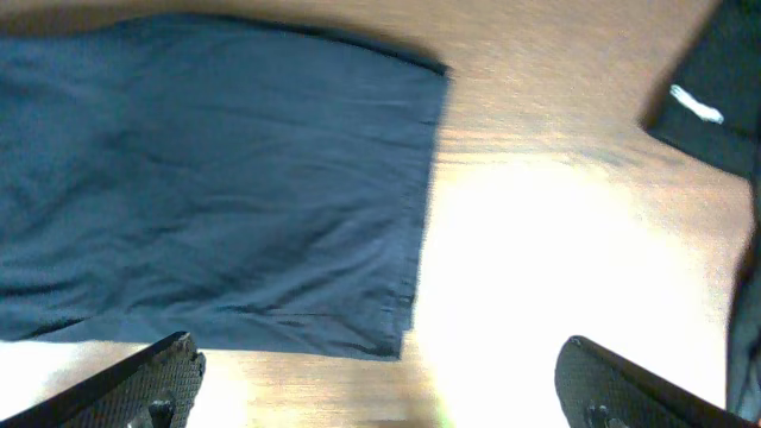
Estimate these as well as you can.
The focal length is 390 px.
### Between saying the black garment seen at (x=706, y=123) is on the photo's right and saying it is on the photo's left, which is the mistake, the first or the second?
the second

### Moving the navy garment seen at (x=218, y=138) the least distance sideways to touch a side border, which border, left or right, would it touch?
left

